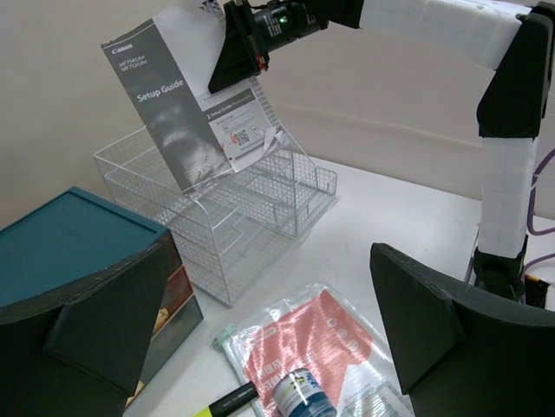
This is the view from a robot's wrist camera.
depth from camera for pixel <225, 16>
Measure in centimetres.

~47cm

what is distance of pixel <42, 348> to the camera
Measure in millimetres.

~73mm

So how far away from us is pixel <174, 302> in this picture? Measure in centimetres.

~54cm

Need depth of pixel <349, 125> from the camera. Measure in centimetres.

~90cm

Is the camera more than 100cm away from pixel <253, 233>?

no

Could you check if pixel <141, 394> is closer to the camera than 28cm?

no

